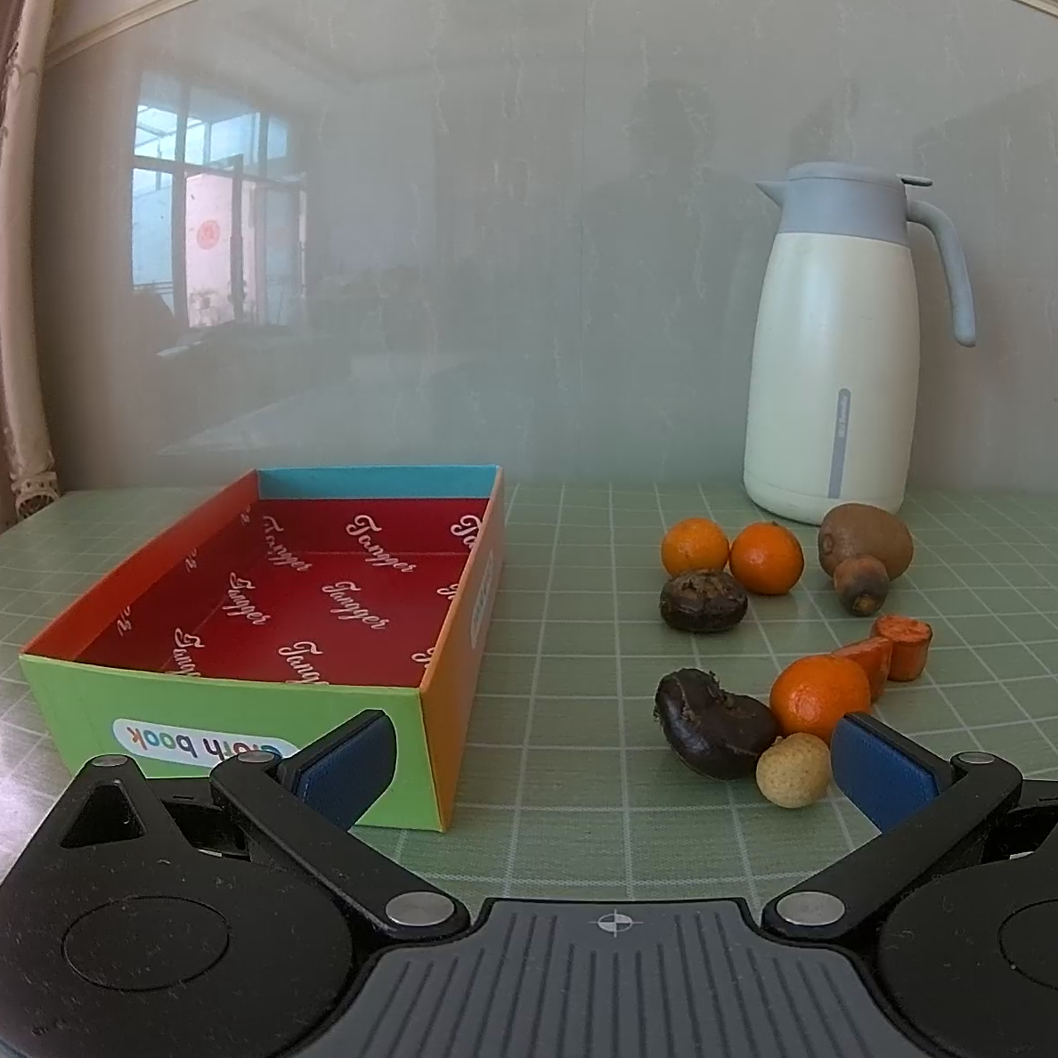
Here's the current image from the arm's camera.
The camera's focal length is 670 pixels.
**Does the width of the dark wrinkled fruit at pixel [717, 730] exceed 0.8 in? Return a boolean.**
true

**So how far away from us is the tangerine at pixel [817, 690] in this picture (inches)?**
9.3 in

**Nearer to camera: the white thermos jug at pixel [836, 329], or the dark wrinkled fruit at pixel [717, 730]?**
the dark wrinkled fruit

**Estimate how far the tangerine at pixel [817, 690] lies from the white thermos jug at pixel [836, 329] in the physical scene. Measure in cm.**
28.8 cm

